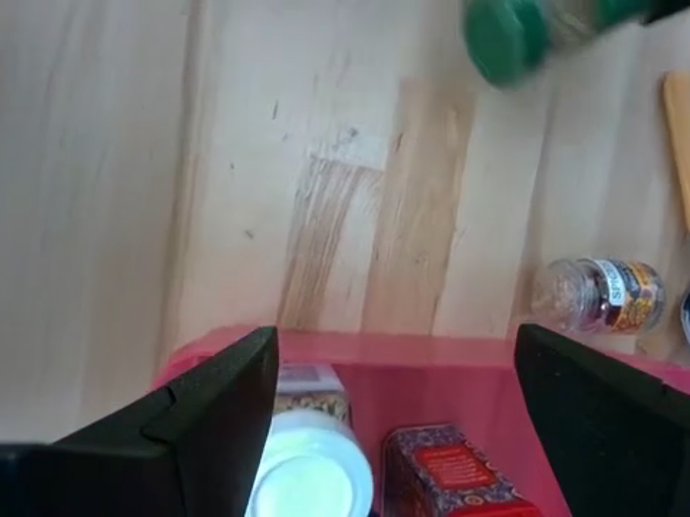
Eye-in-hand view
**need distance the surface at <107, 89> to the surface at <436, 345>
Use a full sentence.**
Taking depth into account, the surface at <107, 89> and the surface at <436, 345> are 205 millimeters apart.

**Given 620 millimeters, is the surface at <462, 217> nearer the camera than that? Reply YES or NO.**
YES.

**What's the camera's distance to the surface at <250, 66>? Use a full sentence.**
From the lens, the surface at <250, 66> is about 223 millimeters away.

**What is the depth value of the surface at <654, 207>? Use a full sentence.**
From where the picture was taken, the surface at <654, 207> is about 275 millimeters away.

